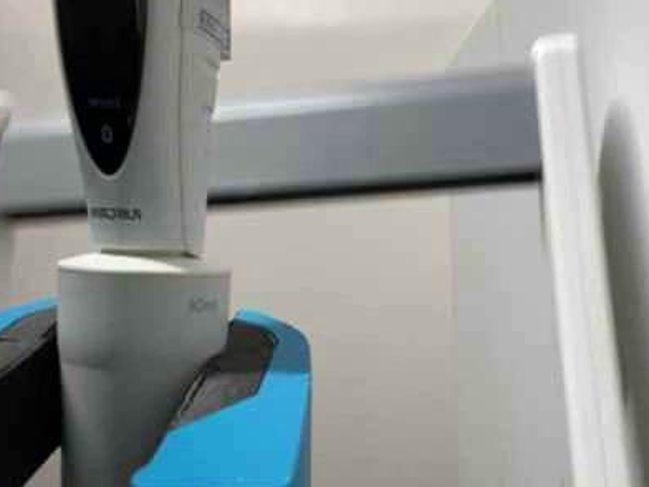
> Point to the white pipette, then give the depth in cm. Write N/A for anything that's not in the picture.
(139, 85), 11.2 centimetres
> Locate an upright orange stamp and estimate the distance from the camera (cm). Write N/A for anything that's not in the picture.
N/A
